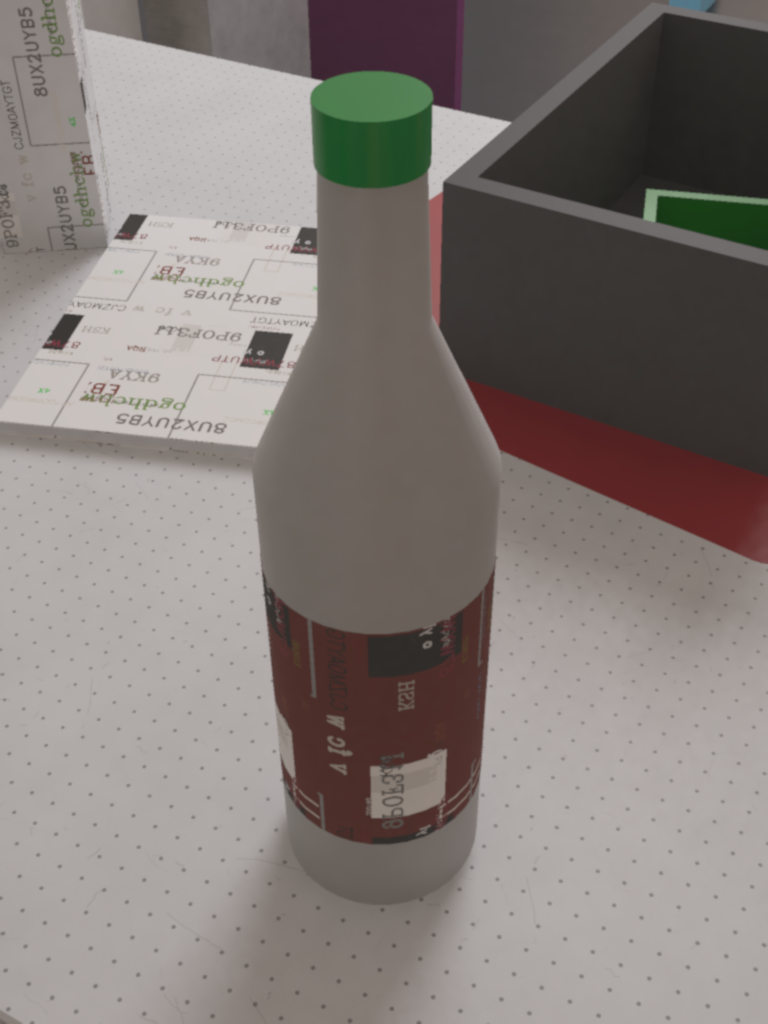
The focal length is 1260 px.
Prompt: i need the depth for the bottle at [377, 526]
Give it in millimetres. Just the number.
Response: 353

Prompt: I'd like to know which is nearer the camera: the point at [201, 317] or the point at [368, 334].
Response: point at [368, 334]

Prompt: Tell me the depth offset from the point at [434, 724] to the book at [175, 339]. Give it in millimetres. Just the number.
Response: 337

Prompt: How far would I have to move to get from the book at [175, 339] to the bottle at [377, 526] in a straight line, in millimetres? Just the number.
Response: 430

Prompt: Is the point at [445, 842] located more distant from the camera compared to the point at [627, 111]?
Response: no

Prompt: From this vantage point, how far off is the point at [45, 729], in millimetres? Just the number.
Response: 543

